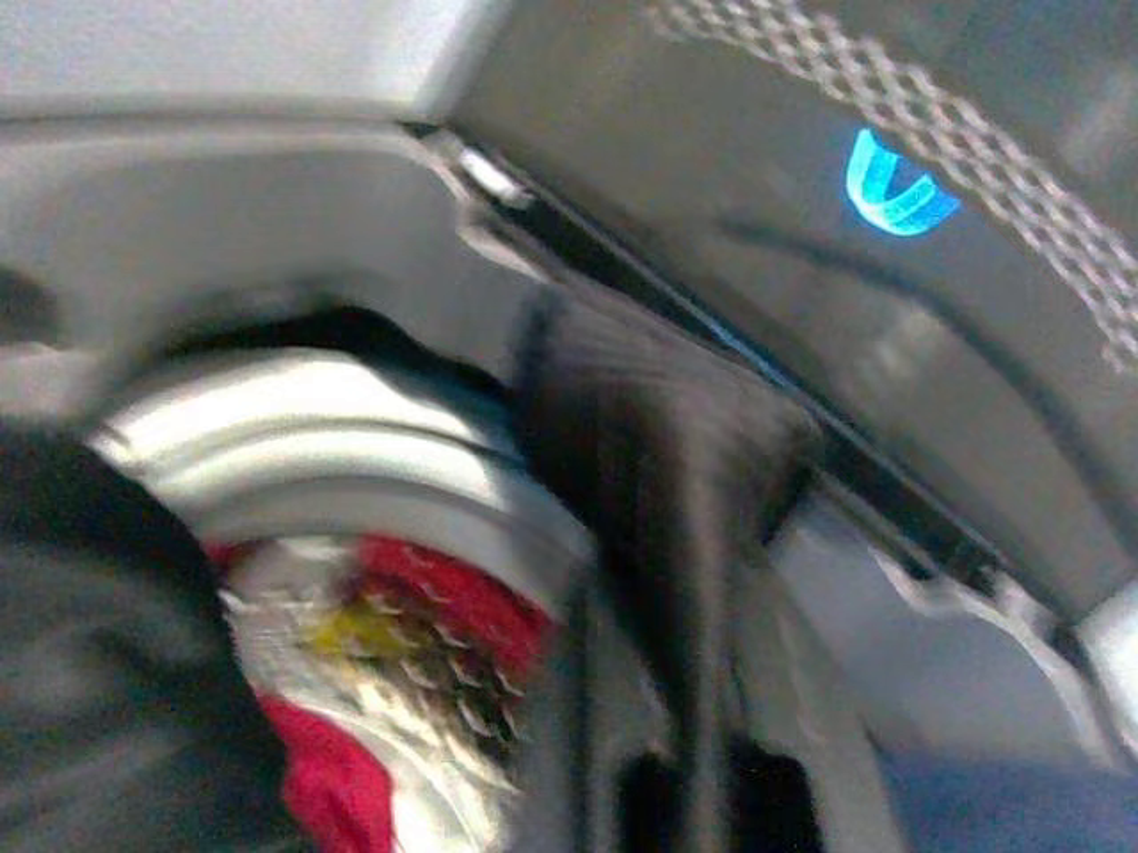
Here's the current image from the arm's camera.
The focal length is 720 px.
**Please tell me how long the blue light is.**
5.0 cm.

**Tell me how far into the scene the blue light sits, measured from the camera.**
32.9 cm.

